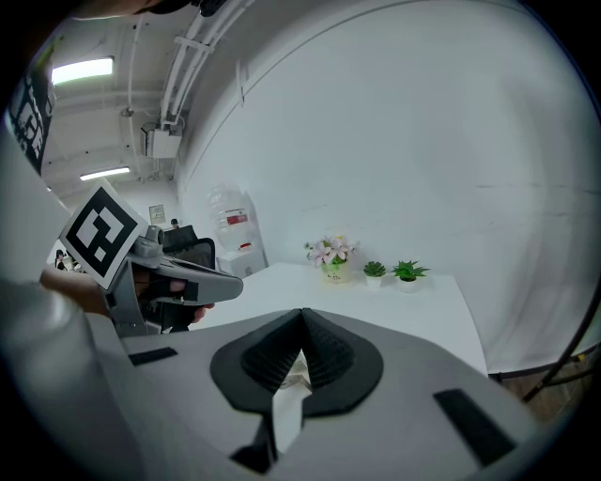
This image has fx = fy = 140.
**Question:** The spot at <298, 270> or the spot at <262, 213>: which one is farther away from the camera?
[a] the spot at <298, 270>
[b] the spot at <262, 213>
**Answer:** b

**Question:** The spot at <258, 215> or the spot at <368, 296>: which one is farther away from the camera?
[a] the spot at <368, 296>
[b] the spot at <258, 215>
**Answer:** b

**Question:** The spot at <210, 251> or the spot at <192, 288>: which one is farther away from the camera?
[a] the spot at <192, 288>
[b] the spot at <210, 251>
**Answer:** b

**Question:** What's the camera's distance to the spot at <372, 162>?
[a] 108.0cm
[b] 49.6cm
**Answer:** b

**Question:** Measure the spot at <192, 288> to the spot at <262, 213>, straight line.
[a] 43.2cm
[b] 92.2cm
[c] 196.9cm
[d] 20.2cm
**Answer:** b

